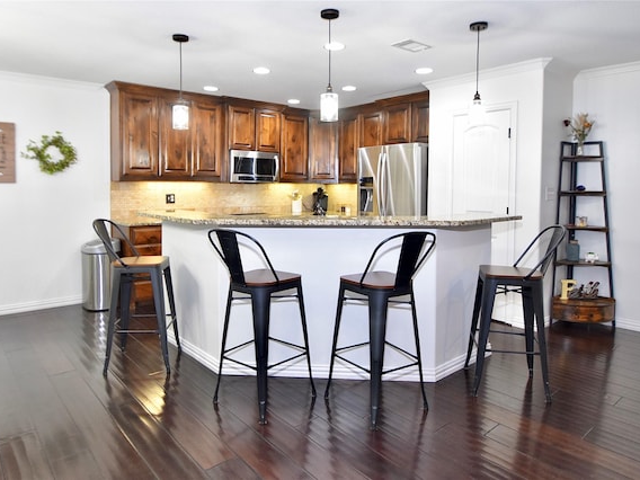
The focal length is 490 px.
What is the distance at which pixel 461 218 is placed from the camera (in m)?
3.05

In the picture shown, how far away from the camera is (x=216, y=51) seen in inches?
153

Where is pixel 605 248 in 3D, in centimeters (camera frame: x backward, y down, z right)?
(-452, 8, 264)

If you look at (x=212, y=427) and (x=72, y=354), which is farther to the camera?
(x=72, y=354)

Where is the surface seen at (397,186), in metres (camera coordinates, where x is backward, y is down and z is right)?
(-5.32, -0.58, 0.84)

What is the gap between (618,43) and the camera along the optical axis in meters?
3.62

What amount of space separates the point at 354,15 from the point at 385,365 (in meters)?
2.21

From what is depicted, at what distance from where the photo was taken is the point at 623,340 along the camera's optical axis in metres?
4.01

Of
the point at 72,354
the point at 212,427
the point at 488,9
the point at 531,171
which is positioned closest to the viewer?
the point at 212,427

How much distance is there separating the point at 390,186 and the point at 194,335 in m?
2.81

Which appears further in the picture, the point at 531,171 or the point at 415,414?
the point at 531,171

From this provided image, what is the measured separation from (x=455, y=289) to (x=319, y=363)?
39.3 inches

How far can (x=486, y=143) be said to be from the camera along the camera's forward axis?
4542mm

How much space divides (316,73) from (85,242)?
2953 mm

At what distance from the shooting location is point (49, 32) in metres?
3.45

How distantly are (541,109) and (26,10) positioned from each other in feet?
12.6

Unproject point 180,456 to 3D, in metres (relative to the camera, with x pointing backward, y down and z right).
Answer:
(-2.21, 0.97, -0.62)

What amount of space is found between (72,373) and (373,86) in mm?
3775

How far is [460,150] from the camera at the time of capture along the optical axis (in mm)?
4756

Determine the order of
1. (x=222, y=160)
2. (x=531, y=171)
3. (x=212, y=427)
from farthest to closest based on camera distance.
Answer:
1. (x=222, y=160)
2. (x=531, y=171)
3. (x=212, y=427)

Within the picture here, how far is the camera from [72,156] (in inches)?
198

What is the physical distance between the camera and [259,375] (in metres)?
2.56

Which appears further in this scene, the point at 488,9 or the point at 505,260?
the point at 505,260
